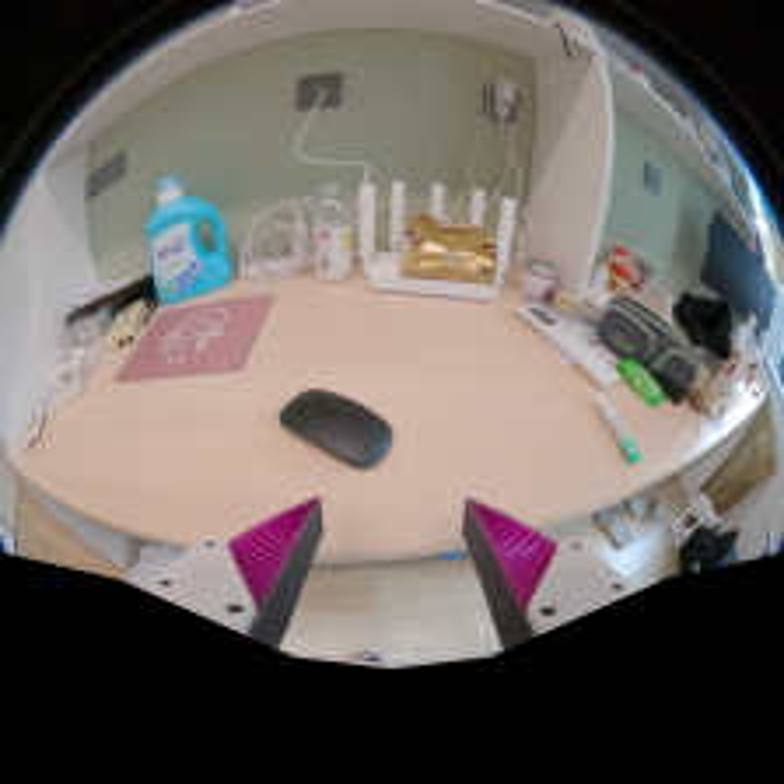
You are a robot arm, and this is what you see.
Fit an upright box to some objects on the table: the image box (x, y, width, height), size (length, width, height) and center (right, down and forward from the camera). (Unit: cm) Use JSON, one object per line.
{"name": "black computer mouse", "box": [280, 388, 112, 81], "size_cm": [10.4, 5.2, 2.1], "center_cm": [-5.2, 3.3, 28.2]}

